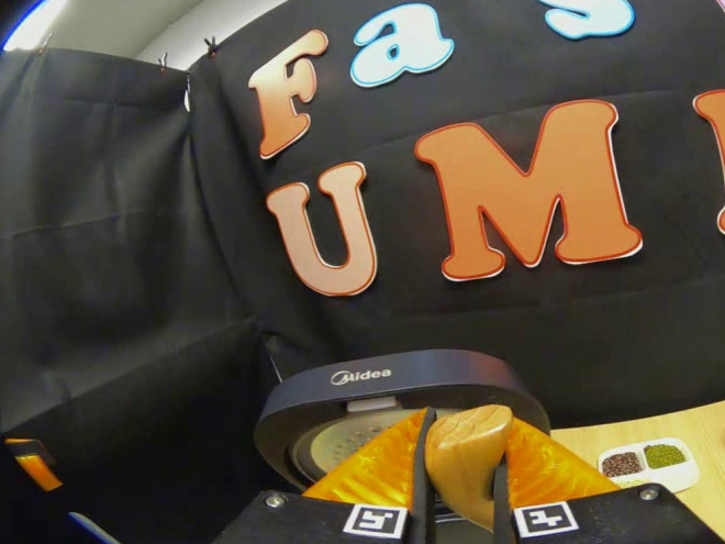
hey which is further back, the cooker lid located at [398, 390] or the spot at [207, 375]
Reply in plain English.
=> From the camera's viewpoint, the farther of the cooker lid located at [398, 390] and the spot at [207, 375] is the spot at [207, 375].
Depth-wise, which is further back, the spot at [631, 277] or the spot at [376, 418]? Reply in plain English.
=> Between the spot at [631, 277] and the spot at [376, 418], the object deeper in the scene is the spot at [631, 277].
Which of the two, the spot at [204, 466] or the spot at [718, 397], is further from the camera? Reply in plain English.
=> Of the spot at [204, 466] and the spot at [718, 397], the camera is farther from the spot at [204, 466].
